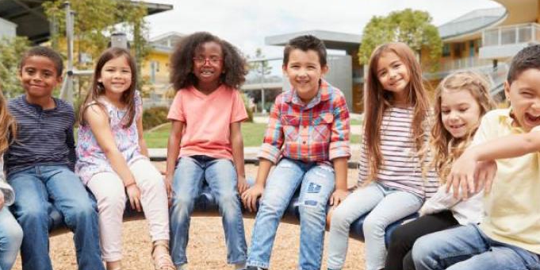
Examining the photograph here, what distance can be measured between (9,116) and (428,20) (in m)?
31.1

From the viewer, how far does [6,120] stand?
2671 mm

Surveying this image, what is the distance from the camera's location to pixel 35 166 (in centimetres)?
283

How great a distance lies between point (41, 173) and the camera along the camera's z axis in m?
2.80

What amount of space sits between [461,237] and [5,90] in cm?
1418

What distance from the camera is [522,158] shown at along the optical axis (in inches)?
75.3

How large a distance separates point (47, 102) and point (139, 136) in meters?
0.53

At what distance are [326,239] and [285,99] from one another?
79.0 inches

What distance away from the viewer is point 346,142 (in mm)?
2955

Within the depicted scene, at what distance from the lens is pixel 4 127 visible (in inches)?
104

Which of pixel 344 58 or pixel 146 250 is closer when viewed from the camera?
pixel 146 250

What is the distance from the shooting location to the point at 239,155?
3.16m

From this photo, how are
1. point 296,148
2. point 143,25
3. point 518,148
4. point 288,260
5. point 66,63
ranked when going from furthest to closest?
point 143,25 > point 66,63 > point 288,260 > point 296,148 > point 518,148

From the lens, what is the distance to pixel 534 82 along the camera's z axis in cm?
184

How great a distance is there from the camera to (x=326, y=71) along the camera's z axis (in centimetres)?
309

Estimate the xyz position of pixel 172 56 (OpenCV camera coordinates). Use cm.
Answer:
(-59, -47, 339)

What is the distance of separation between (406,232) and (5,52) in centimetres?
1507

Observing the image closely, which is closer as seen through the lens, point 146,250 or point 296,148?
point 296,148

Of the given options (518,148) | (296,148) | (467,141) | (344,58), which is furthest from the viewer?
(344,58)

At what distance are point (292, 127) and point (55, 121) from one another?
4.13 ft

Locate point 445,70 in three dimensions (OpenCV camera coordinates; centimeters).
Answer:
(1014, -374, 3277)

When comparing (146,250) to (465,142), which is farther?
(146,250)

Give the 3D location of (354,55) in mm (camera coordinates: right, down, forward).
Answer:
(6057, -5635, 40287)
